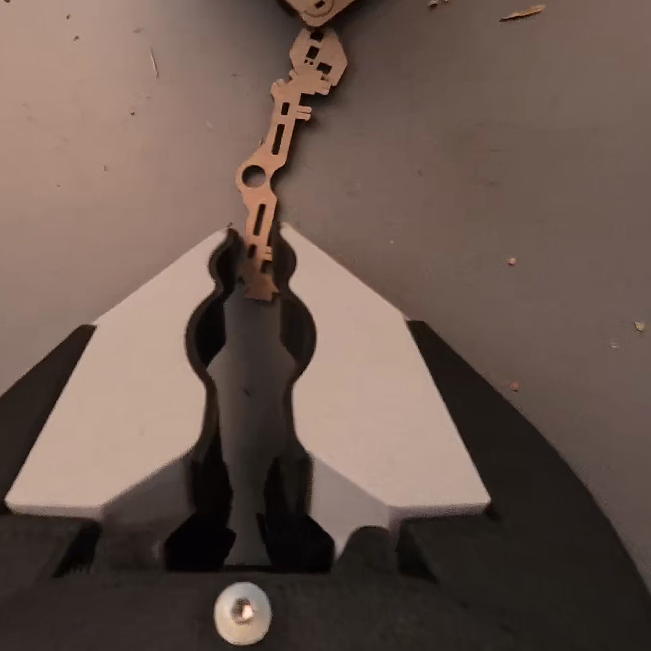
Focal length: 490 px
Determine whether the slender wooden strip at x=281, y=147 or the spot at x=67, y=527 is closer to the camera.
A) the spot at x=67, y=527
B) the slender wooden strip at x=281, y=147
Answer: A
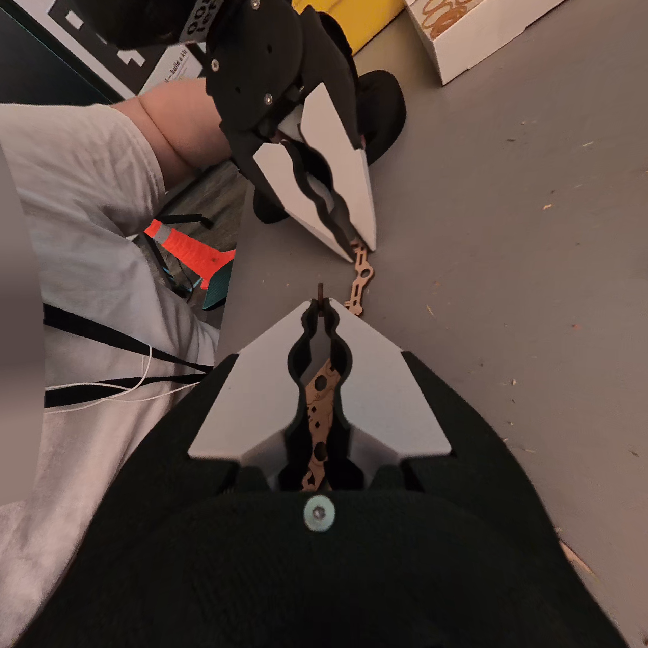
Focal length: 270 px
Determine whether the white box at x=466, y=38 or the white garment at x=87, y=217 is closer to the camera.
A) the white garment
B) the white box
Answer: B
